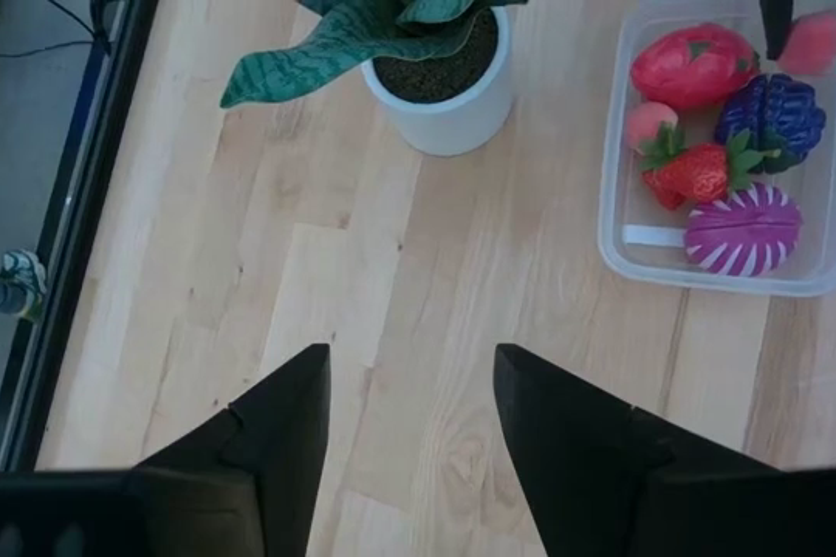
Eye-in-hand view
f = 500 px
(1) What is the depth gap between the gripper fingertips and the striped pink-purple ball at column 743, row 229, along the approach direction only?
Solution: 173 mm.
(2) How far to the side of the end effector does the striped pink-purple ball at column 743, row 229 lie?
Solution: 196 mm to the right.
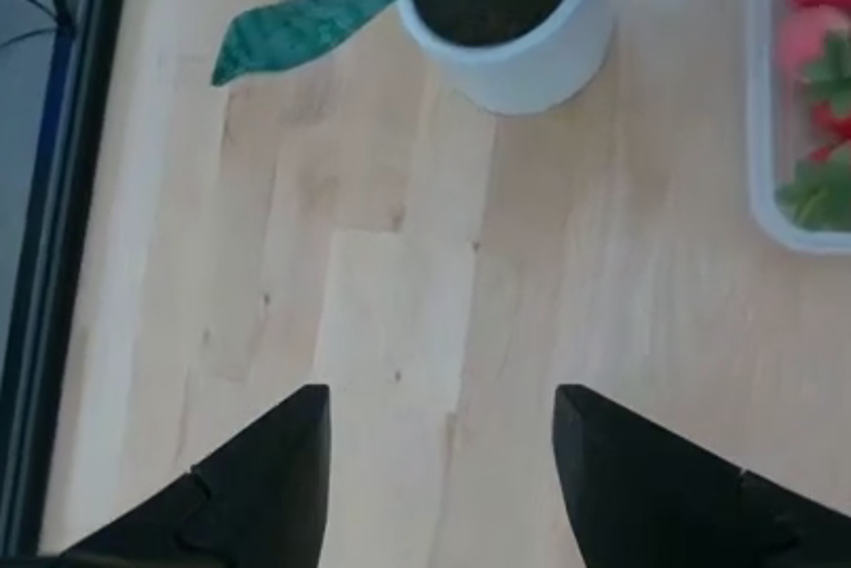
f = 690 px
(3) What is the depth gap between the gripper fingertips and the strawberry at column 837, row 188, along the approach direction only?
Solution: 191 mm.
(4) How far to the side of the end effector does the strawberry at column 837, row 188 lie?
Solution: 181 mm to the right.
